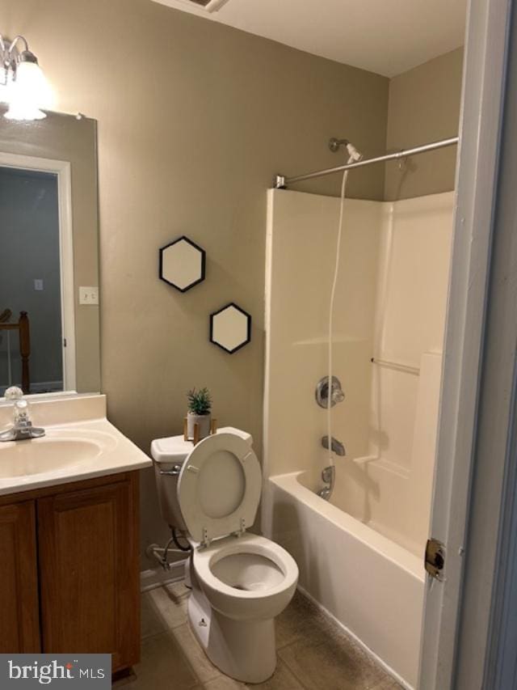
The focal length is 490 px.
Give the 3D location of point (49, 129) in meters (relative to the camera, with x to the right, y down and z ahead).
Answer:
(-0.79, -0.81, 1.87)

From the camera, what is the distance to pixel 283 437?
2537 millimetres

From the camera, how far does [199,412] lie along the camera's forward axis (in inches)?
83.0

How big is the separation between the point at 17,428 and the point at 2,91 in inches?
47.5

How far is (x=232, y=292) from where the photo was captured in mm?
2367

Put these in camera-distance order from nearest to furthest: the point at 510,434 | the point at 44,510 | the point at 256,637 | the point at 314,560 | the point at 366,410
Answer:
the point at 510,434, the point at 44,510, the point at 256,637, the point at 314,560, the point at 366,410

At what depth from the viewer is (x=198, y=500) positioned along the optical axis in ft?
6.34

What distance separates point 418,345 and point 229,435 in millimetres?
1183

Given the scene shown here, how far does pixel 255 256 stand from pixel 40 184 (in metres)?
0.98

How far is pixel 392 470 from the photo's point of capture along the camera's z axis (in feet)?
8.86

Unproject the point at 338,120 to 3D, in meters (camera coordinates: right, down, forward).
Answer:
(0.41, -1.16, 2.56)

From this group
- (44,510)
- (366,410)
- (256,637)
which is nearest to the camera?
(44,510)

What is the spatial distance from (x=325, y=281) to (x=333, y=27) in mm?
1147

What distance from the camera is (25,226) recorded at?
1894 millimetres

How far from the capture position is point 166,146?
2.12 metres

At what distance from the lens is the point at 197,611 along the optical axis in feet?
6.67

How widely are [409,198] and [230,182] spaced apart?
38.8 inches

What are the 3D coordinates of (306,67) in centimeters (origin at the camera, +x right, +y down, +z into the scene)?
(24, -136, 243)

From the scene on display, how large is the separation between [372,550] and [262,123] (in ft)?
6.35

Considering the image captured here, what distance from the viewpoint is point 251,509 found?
2.07m

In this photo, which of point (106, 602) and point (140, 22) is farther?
point (140, 22)

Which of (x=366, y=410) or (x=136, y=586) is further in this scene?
(x=366, y=410)

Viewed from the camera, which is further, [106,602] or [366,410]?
[366,410]
